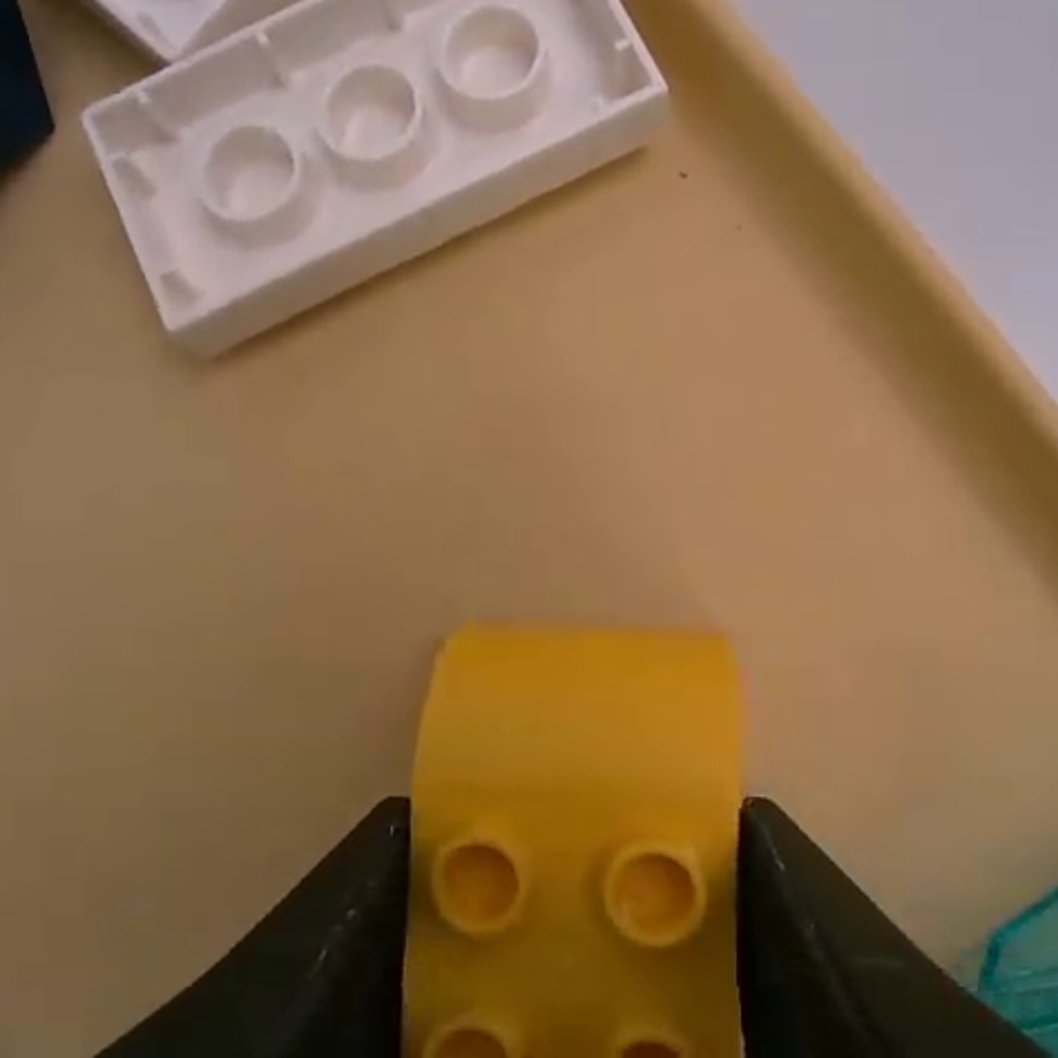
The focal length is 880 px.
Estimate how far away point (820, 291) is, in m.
0.11
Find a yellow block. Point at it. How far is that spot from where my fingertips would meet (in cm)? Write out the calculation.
Where the fingertips would meet: at (572, 847), depth ≈ 9.5 cm
Yellow block: at (576, 791), depth ≈ 8.3 cm
Forward = object depth - fingertip depth = 8.3 - 9.5 = -1.2 cm
Right of the fingertips ≈ 0.0 cm
Down from the fingertips ≈ -1.0 cm
Distance = √(forward² + right² + down²) = √((-1.2)² + 0.0² + (-1.0)²) = 1.6 cm
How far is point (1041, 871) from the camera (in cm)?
9.7
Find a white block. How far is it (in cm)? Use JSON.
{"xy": [373, 121], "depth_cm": 10.6}
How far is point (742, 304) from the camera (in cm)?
10.8
